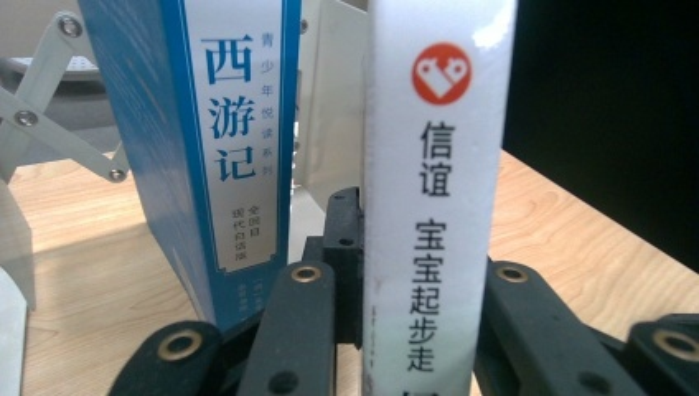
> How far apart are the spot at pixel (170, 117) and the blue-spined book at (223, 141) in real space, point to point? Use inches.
Approx. 0.6 inches.
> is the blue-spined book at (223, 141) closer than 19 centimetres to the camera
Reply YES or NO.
YES.
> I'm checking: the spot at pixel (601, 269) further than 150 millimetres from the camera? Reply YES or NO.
YES.
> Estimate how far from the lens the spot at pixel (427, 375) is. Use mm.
Approx. 67 millimetres.
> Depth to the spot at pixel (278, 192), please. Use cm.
Approx. 10.6 centimetres.
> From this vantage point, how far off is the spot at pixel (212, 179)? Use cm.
Approx. 9.3 centimetres.
